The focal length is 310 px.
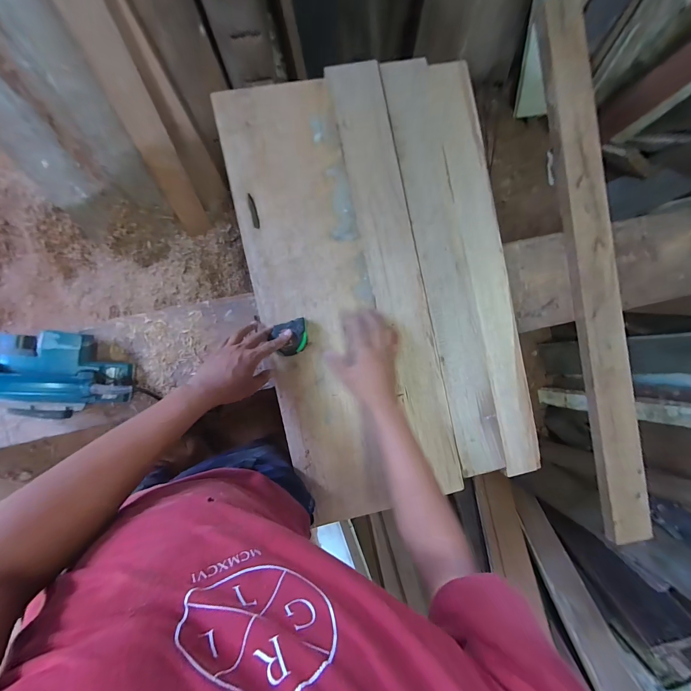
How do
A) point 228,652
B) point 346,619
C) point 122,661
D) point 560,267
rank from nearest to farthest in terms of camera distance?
1. point 122,661
2. point 228,652
3. point 346,619
4. point 560,267

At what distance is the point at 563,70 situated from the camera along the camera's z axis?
65.0cm

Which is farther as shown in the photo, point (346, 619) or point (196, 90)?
point (196, 90)

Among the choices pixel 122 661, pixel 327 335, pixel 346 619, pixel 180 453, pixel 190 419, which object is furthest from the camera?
pixel 180 453

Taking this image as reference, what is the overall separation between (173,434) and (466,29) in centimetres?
116.4

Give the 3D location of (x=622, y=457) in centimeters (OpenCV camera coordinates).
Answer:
(61.2, 24.7, 68.0)

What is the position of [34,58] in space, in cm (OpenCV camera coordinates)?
(-61.0, -56.2, 60.3)

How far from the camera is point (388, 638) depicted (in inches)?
8.12

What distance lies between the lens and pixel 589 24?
3.429ft

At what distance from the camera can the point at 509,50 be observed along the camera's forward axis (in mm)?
1104

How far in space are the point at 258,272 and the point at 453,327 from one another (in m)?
0.411

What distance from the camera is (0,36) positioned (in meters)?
0.567

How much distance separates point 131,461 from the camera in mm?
338

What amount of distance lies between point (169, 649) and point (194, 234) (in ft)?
3.351

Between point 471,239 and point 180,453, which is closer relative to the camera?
point 471,239

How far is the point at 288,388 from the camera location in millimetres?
616

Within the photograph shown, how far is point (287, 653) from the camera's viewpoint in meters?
0.181

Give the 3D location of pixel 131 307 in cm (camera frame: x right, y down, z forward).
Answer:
(-65.6, -11.7, 94.2)

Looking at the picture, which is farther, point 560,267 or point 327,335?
point 560,267

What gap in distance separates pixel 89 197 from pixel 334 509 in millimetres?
991

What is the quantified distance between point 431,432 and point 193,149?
0.945 metres

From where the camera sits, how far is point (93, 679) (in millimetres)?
150

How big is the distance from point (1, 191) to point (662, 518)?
7.580 ft
